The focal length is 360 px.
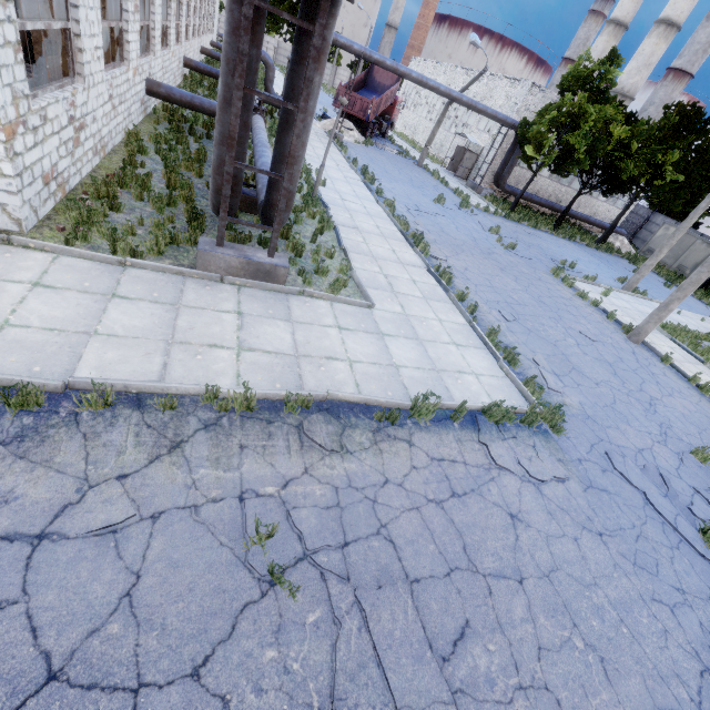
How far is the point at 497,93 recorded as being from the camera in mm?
29875

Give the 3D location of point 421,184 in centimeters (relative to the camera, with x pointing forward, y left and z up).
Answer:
(2347, -436, 1126)

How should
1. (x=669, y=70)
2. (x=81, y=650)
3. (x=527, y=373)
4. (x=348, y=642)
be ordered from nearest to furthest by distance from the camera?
(x=81, y=650) < (x=348, y=642) < (x=527, y=373) < (x=669, y=70)

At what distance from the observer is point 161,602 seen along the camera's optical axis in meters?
3.15

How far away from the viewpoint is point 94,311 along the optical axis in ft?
17.9

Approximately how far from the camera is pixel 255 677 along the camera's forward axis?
299cm

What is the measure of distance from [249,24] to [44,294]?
4.94 meters

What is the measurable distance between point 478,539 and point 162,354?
5.13m

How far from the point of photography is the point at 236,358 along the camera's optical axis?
5719 mm

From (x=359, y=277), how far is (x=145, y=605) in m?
7.98

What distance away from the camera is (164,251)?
710 centimetres

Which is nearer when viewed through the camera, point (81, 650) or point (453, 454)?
point (81, 650)

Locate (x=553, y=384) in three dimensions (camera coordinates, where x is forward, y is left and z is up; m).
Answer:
(8.59, -4.79, -0.71)

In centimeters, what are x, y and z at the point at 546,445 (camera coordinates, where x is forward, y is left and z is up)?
(677, -365, -173)

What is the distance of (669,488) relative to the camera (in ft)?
23.0

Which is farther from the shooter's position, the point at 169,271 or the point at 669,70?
the point at 669,70

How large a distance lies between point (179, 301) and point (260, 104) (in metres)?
13.8

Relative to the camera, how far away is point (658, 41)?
36844mm

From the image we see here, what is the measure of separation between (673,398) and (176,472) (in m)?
13.3

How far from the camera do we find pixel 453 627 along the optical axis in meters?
3.80

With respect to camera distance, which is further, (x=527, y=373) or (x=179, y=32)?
(x=179, y=32)

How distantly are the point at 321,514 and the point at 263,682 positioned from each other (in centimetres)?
155

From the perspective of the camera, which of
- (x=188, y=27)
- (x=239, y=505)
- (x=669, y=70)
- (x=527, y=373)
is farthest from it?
(x=669, y=70)
